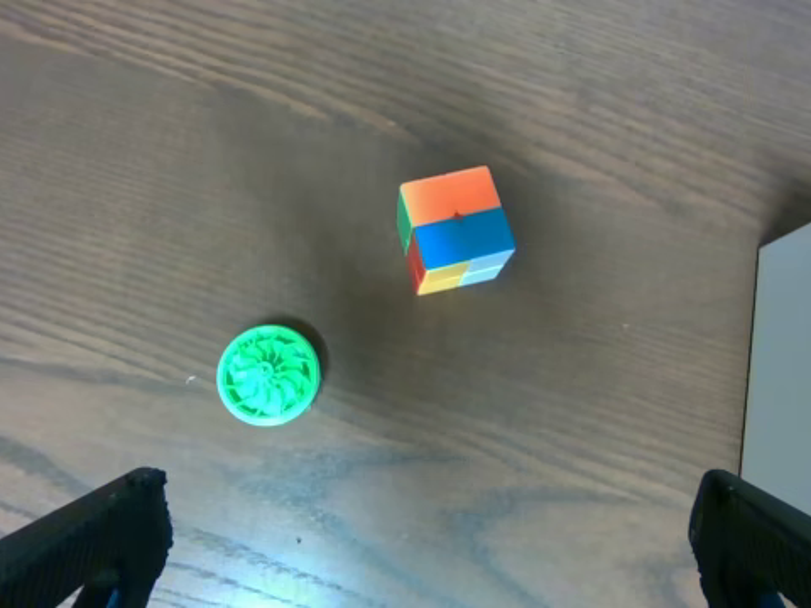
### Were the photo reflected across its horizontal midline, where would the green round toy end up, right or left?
left

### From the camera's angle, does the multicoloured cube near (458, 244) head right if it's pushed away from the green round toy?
yes

